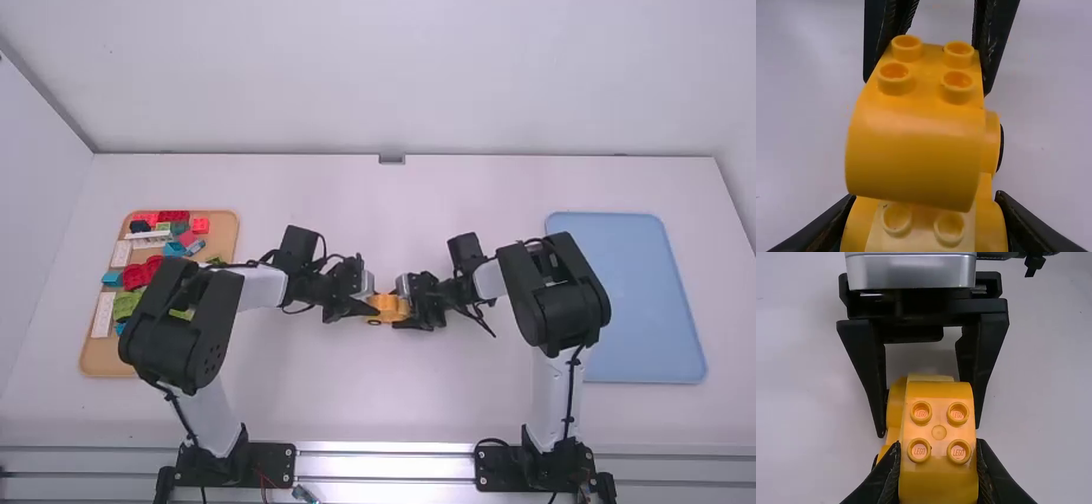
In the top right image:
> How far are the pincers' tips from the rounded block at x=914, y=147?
Approximately 5.4 centimeters.
